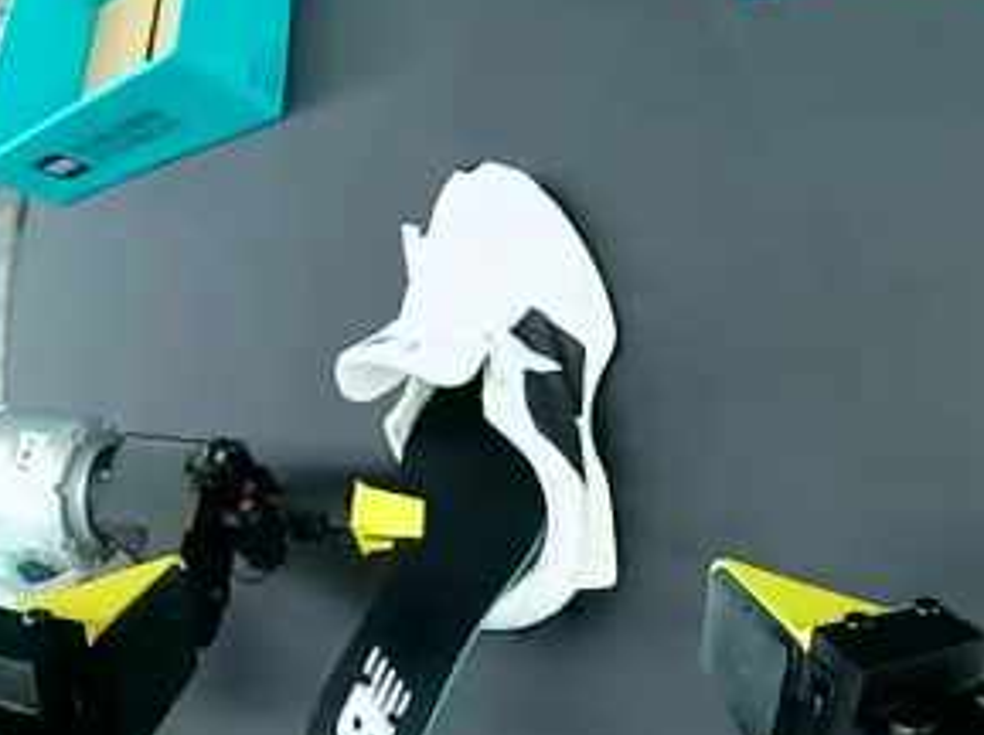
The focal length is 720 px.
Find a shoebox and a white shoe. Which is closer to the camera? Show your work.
Shoebox: pixel (144, 39), depth ≈ 74.8 cm
White shoe: pixel (509, 301), depth ≈ 41.2 cm
Compare the depths: 41.2 < 74.8
Closer: white shoe
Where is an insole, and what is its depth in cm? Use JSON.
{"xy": [440, 583], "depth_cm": 35.3}
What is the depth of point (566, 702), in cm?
42.1
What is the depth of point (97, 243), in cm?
73.2
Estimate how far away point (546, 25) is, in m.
0.511
